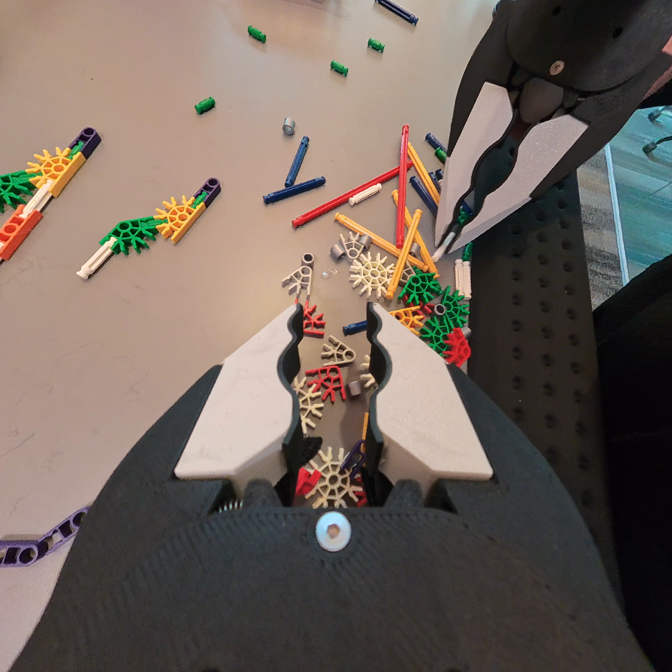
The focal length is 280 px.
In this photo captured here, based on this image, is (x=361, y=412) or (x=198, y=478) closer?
(x=198, y=478)

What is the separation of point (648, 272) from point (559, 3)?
0.690 ft

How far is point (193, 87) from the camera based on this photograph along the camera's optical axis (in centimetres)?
24.5

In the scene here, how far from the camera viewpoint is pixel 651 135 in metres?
2.050

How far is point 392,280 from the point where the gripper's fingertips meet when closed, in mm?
78

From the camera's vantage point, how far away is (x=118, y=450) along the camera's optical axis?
6.41 inches

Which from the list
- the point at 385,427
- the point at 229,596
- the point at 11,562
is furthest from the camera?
the point at 11,562

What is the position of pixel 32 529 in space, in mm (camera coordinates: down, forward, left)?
(101, 147, 158)

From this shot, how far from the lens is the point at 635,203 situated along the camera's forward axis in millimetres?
1819

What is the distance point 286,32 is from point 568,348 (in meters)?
0.394

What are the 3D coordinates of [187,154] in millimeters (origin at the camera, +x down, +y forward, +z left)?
(-145, 226, 119)

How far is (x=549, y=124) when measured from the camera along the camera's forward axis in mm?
163

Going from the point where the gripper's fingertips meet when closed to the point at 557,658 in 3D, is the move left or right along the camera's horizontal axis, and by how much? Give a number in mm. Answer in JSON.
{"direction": "right", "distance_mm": 29}

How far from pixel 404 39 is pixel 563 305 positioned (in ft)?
1.097

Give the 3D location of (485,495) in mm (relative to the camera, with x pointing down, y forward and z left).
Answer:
(33, 58, -31)

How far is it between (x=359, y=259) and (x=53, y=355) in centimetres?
21.1

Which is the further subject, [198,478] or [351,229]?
[351,229]

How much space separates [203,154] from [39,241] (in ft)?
0.425

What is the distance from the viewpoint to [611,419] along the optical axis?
0.648 feet

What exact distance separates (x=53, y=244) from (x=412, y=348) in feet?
0.794

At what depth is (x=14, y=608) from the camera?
13.8cm

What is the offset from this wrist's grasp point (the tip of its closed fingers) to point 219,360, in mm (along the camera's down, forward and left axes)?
(32, 35, 77)

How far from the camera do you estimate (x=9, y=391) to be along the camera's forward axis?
0.162 m

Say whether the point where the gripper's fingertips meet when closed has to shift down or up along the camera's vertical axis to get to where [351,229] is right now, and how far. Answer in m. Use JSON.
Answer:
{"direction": "up", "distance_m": 0.071}

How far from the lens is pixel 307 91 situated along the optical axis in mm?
267

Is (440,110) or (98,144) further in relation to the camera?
(440,110)

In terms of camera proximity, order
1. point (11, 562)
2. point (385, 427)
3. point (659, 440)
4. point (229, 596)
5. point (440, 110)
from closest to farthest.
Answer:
point (229, 596) → point (385, 427) → point (11, 562) → point (659, 440) → point (440, 110)
